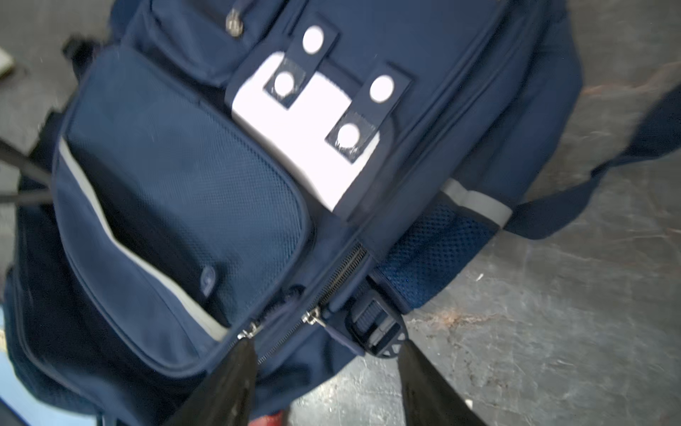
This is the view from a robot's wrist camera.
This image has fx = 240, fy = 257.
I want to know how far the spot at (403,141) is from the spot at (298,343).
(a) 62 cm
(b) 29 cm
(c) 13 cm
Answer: (c) 13 cm
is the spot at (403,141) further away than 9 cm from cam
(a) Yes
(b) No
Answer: (a) Yes
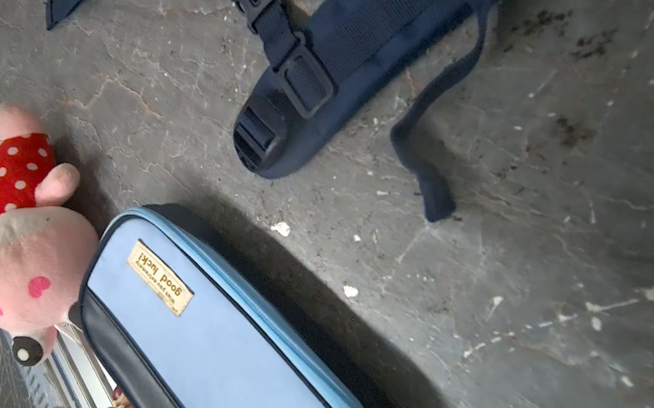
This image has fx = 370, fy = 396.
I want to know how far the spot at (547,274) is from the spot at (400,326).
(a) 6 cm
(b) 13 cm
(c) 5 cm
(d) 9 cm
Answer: (a) 6 cm
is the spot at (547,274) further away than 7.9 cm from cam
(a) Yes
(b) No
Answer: (a) Yes
